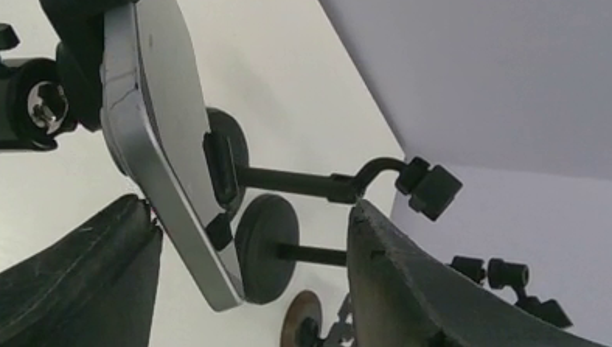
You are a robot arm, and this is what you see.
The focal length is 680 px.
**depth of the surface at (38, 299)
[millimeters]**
I'd estimate 87 millimeters.

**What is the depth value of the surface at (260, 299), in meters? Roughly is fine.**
0.69 meters or so.

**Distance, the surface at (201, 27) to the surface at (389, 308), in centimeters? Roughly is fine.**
~51 centimeters

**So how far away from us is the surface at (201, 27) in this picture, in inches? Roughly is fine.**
About 22 inches.

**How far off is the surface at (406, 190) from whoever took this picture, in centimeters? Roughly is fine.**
Somewhere near 48 centimeters.

